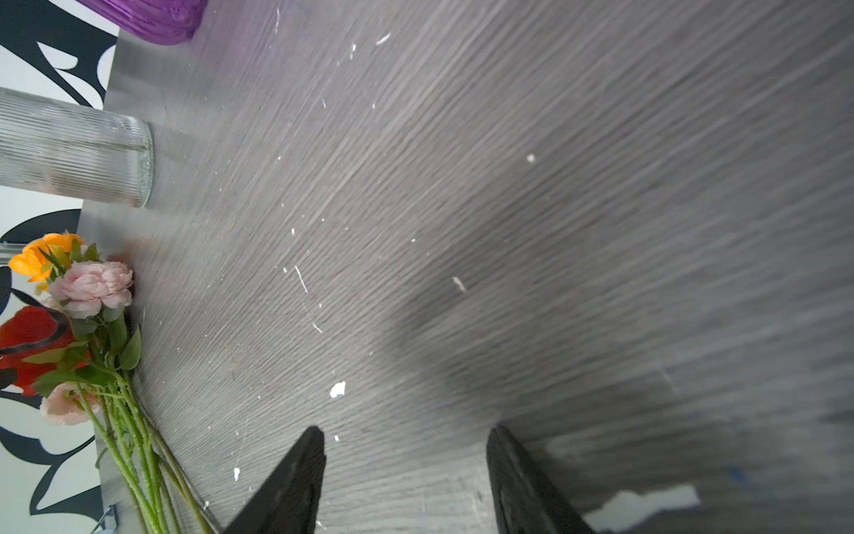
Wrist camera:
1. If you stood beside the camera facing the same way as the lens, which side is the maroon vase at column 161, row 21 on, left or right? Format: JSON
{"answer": "left"}
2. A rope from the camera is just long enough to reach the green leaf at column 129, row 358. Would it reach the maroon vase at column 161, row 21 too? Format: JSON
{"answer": "yes"}
